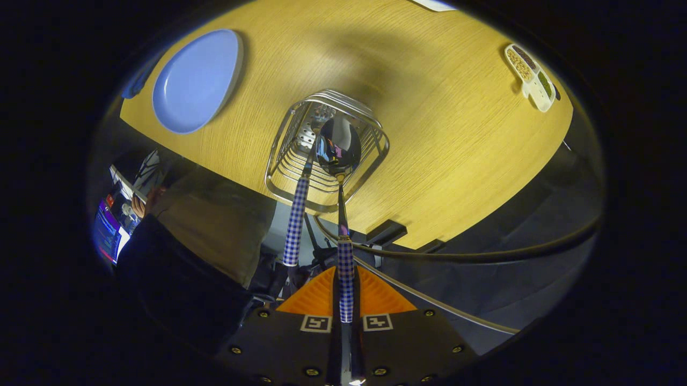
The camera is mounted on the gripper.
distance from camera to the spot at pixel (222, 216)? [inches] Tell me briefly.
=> Close to 13.4 inches.
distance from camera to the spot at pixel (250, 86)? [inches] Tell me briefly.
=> Close to 5.6 inches.
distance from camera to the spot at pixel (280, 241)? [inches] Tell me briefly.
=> Close to 55.6 inches.
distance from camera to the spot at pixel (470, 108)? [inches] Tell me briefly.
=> Close to 6.1 inches.
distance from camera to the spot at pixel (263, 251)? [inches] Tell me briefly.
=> Close to 56.6 inches.
